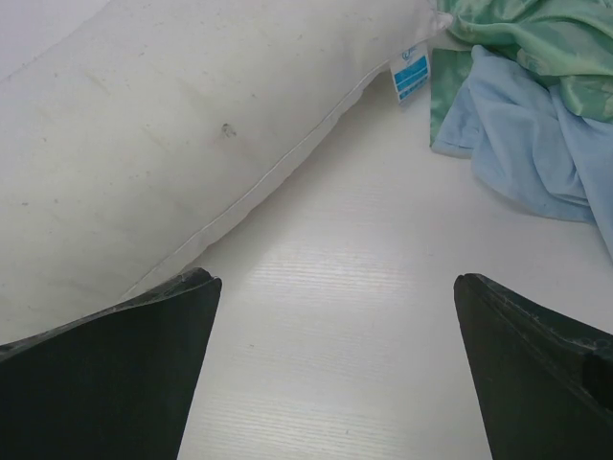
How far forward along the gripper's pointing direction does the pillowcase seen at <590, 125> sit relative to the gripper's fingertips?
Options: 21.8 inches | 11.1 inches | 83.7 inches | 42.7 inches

11.1 inches

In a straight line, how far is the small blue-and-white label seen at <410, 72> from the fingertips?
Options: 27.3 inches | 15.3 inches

15.3 inches

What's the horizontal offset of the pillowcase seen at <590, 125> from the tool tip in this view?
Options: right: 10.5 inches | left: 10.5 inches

right: 10.5 inches

